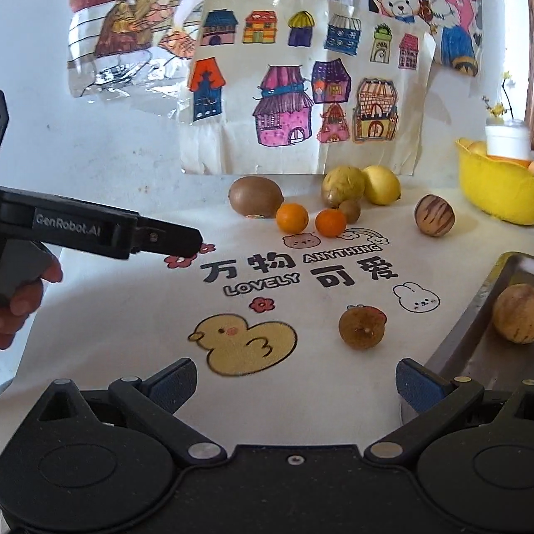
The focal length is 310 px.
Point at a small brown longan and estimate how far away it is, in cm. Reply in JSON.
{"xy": [361, 326], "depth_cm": 18.6}
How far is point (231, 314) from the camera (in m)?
0.22
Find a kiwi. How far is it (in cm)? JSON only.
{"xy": [255, 196], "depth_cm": 33.7}
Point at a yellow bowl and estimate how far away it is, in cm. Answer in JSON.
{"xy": [505, 191], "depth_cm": 35.7}
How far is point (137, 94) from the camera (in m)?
0.28
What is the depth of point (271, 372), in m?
0.18
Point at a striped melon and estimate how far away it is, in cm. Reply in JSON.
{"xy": [434, 215], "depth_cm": 31.9}
